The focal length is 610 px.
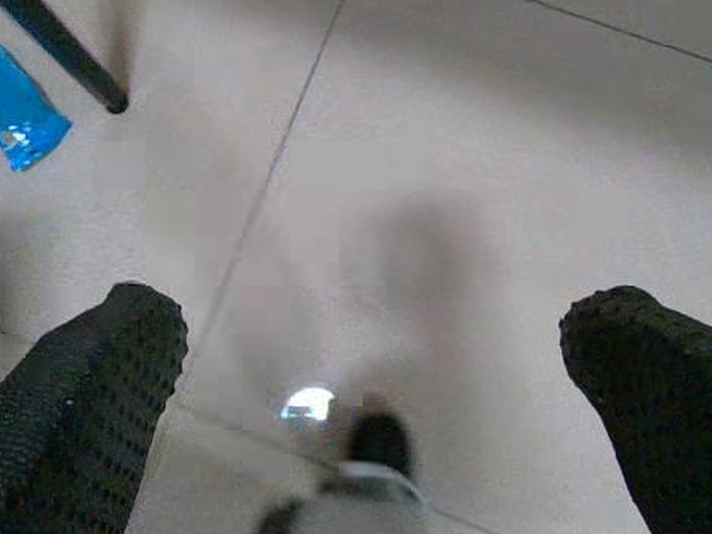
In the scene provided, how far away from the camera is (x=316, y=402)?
604 millimetres

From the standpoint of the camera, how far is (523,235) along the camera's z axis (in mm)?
630

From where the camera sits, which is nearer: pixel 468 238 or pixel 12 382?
pixel 12 382

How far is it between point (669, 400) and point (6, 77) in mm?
693

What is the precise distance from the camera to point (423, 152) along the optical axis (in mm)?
640

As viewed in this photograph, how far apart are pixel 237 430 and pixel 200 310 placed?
0.125 m

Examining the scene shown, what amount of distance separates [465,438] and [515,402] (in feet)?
0.200

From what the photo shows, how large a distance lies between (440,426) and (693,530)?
1.774ft

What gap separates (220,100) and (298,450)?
1.225 ft

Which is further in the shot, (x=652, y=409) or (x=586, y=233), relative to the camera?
(x=586, y=233)

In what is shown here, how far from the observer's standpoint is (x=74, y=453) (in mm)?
64

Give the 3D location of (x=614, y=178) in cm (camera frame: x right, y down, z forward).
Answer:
(27.1, -9.3, 63.9)

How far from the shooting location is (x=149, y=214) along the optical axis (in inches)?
24.59

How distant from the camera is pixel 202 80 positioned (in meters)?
0.643

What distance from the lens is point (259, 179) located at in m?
0.633

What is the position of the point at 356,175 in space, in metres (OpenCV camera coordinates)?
(-0.001, -0.097, 0.636)

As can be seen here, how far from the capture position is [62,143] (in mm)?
629

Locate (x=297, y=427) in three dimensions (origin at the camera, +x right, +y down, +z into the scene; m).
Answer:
(-0.059, 0.159, 0.599)

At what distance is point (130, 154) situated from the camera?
2.072 ft

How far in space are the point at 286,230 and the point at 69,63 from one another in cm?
25.6

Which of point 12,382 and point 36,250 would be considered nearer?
point 12,382
